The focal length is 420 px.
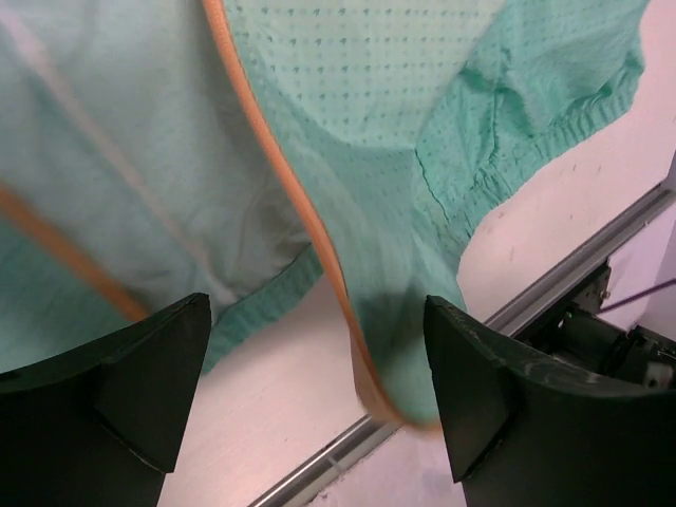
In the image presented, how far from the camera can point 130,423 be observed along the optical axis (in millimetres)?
94

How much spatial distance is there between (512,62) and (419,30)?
0.077 meters

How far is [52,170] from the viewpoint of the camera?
0.472ft

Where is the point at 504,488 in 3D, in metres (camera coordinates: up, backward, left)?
(-0.046, -0.082, -0.035)

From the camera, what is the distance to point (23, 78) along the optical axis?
0.131 meters

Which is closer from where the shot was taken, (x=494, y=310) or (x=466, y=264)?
(x=466, y=264)

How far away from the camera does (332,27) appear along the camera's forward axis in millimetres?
166

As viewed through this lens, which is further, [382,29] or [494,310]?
[494,310]

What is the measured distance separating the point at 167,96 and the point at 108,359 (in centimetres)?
10.8

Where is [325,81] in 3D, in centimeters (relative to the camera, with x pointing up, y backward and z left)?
(7.2, -17.0, 0.2)

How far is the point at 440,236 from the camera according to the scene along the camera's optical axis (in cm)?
27.1

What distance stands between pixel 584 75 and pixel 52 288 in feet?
1.034

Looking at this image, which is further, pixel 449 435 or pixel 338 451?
pixel 338 451

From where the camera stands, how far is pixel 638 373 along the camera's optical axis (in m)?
0.376

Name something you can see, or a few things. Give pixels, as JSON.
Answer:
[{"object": "orange zipper", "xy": [286, 180]}]

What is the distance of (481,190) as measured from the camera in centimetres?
29.0

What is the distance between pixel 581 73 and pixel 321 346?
24.0 cm

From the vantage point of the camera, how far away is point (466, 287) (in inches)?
13.27
